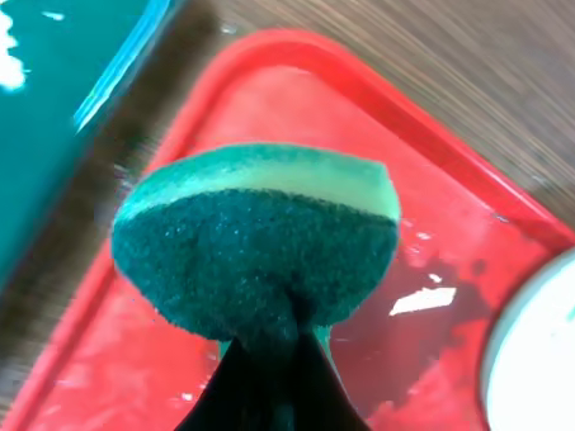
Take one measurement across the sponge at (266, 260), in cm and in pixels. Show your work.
True size ~ 4.9 cm
Edge pixels: (139, 186), (352, 311)
Size in the image = sqrt((352 - 139)**2 + (311 - 186)**2) = 247 px
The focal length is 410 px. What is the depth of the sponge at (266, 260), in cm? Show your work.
Depth = focal length * true size / size in the image = 410 * 4.9 / 247 = 8.1 cm
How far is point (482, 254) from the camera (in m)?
0.262
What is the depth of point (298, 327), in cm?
8.5
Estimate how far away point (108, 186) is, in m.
0.194
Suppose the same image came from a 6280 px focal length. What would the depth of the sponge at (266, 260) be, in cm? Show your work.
Depth = focal length * true size / size in the image = 6280 * 4.9 / 247 = 124.6 cm
